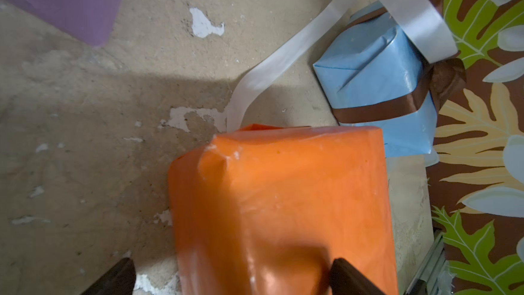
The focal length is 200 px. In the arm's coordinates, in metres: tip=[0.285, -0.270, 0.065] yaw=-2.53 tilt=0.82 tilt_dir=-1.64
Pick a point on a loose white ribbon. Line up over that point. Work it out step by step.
Loose white ribbon: pixel (284, 54)
Spot straight below the gripper: (235, 270)
Error right in the picture ≈ 0.094 m
Error up in the picture ≈ 0.164 m
Picture right, in the arm's axes = (cos(yaw), sin(yaw)) = (cos(-2.53), sin(-2.53)) = (-0.819, -0.574)
Picture up, in the arm's axes = (-sin(yaw), cos(yaw)) = (0.574, -0.819)
Move = error right × picture right + error up × picture up = 0.094 × (-0.819, -0.574) + 0.164 × (0.574, -0.819) = (0.017, -0.188) m
New position = tip + move = (0.285, -0.270) + (0.017, -0.188) = (0.302, -0.458) m
Distance to move = √(0.017² + (-0.188)²) = 0.189 m
Already lined up (within 0.02 m)? 0.189 ≥ 0.02, so no
